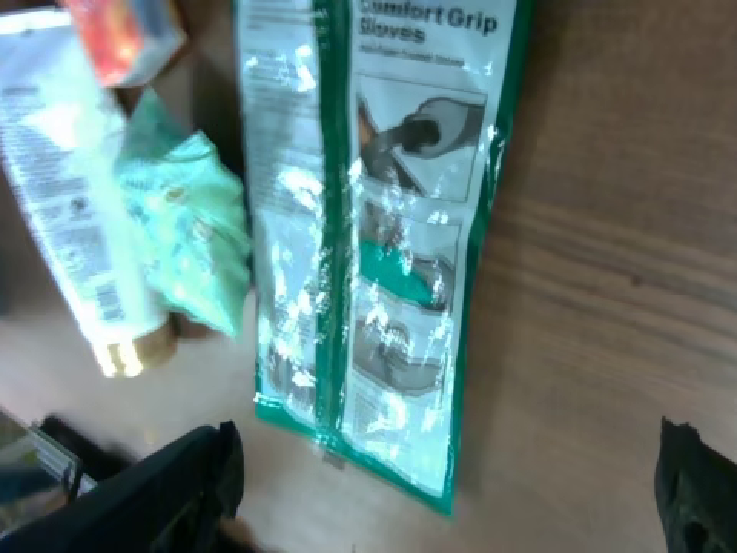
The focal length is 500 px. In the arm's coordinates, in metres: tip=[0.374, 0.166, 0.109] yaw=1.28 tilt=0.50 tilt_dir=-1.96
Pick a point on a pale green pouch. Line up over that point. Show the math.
Pale green pouch: at (181, 191)
Going straight down, the gripper lands at: (581, 266)
Error right in the picture ~ -0.169 m
Error up in the picture ~ 0.019 m
Picture right, in the arm's axes = (cos(yaw), sin(yaw)) = (cos(1.28), sin(1.28)) = (0.287, 0.958)
Picture up, in the arm's axes = (-sin(yaw), cos(yaw)) = (-0.958, 0.287)
Move = error right * picture right + error up * picture up = -0.169 * (0.287, 0.958) + 0.019 * (-0.958, 0.287) = (-0.067, -0.156) m
Goal = tip + move = (0.374, 0.166) + (-0.067, -0.156) = (0.307, 0.010) m
Length of the move = sqrt((-0.067)**2 + (-0.156)**2) = 0.170 m
Lined up before moving (within 0.02 m)? 0.170 >= 0.02, so no
